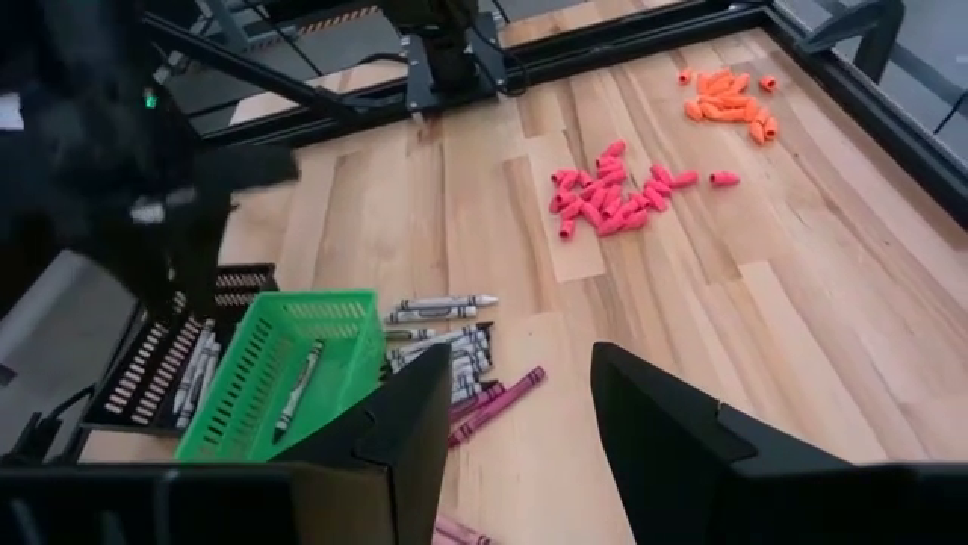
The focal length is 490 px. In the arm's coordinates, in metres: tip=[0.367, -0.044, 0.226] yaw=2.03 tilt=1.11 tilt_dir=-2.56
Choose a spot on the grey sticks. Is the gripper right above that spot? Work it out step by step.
Grey sticks: at (188, 386)
Where the gripper would land: below the image
Gap right in the image ≈ -0.322 m
Gap up in the image ≈ 0.154 m
Image right, in the arm's axes = (cos(yaw), sin(yaw)) = (cos(2.03), sin(2.03)) = (-0.443, 0.896)
Image up, in the arm's axes = (-sin(yaw), cos(yaw)) = (-0.896, -0.443)
Move = gap right * image right + gap up * image up = -0.322 * (-0.443, 0.896) + 0.154 * (-0.896, -0.443) = (0.005, -0.357) m
Goal = tip + move = (0.367, -0.044) + (0.005, -0.357) = (0.372, -0.401) m
Length of the move = sqrt(0.005^2 + (-0.357)^2) = 0.357 m
Lined up (within 0.02 m)? 0.357 >= 0.02, so no
